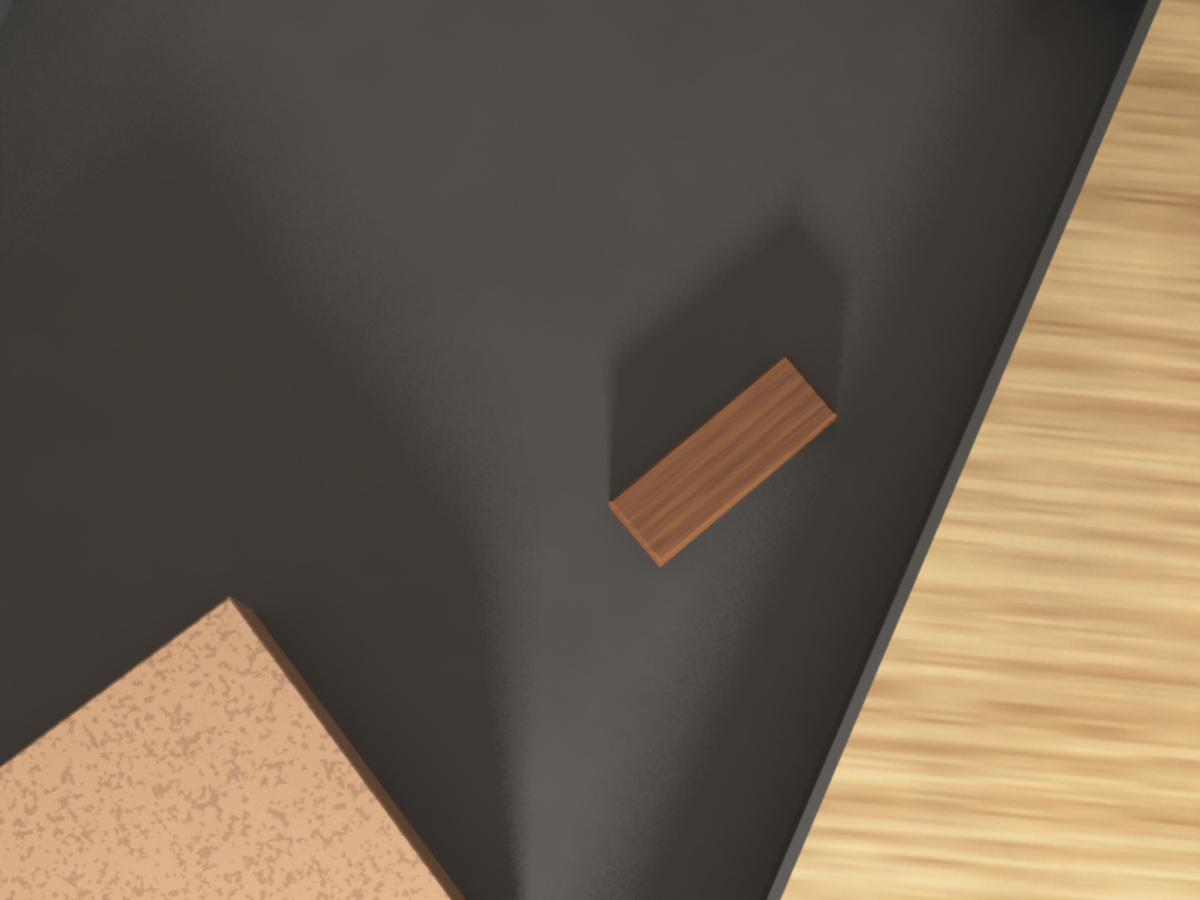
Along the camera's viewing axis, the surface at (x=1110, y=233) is one hundred forty-seven centimetres out.
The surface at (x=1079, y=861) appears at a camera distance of one hundred forty-five centimetres.
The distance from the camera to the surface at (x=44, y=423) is one hundred forty-seven centimetres.
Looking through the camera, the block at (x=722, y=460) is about one hundred forty-four centimetres away.
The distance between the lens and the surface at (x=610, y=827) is one hundred forty-five centimetres.
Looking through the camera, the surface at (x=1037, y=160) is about one hundred forty-seven centimetres away.
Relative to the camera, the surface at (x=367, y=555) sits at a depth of one hundred forty-six centimetres.
